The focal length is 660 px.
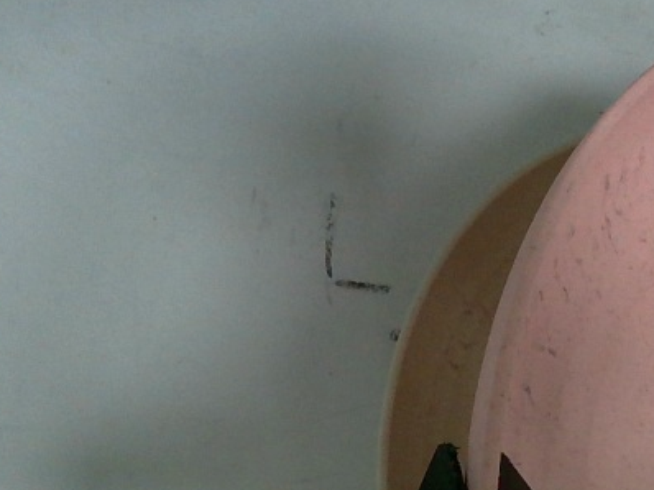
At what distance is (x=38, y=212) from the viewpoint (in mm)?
190

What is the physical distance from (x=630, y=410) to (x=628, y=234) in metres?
0.038

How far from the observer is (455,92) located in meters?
0.233

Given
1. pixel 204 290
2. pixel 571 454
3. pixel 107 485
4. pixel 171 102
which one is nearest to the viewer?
pixel 571 454

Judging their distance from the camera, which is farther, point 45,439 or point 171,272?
point 171,272

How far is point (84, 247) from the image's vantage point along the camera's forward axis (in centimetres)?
18.8

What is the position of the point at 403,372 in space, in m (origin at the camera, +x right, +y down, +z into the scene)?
(0.019, 0.031, 0.158)

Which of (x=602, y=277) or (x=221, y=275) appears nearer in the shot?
(x=602, y=277)

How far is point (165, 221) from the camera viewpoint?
195 millimetres

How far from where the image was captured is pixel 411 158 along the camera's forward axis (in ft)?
0.716

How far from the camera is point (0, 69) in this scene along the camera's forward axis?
8.18 inches

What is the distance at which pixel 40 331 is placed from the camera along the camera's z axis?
0.581 feet

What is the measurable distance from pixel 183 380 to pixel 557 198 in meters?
0.113

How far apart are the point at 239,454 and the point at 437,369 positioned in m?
0.057

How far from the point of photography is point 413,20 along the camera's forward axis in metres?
0.243

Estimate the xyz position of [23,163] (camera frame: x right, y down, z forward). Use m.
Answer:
(-0.084, -0.022, 0.196)

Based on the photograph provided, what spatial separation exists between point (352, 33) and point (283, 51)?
2.6 cm

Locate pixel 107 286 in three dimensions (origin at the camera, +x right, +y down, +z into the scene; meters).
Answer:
(-0.059, 0.012, 0.184)

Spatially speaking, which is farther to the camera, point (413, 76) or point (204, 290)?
point (413, 76)

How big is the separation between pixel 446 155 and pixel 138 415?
12.6cm

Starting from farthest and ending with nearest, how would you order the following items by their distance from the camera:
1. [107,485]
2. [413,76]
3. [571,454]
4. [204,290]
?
[413,76] > [204,290] > [107,485] > [571,454]

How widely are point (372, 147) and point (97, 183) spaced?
0.084 meters

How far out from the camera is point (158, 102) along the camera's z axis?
0.211 m
